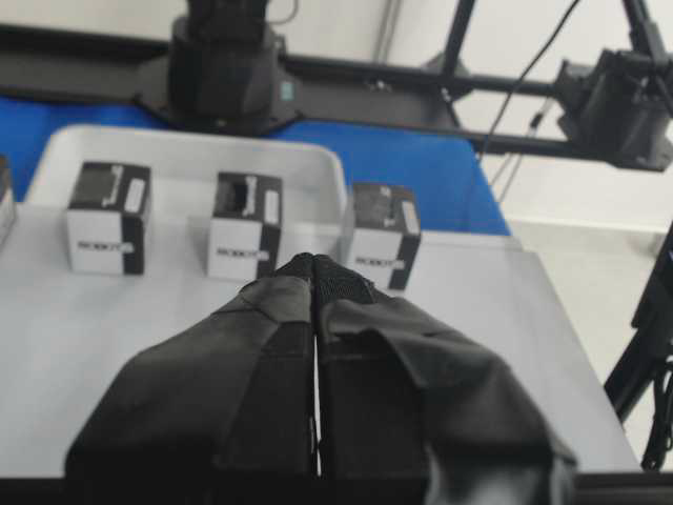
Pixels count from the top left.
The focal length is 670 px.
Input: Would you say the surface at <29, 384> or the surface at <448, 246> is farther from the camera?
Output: The surface at <448, 246>.
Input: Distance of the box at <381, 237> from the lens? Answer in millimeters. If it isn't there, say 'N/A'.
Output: 462 mm.
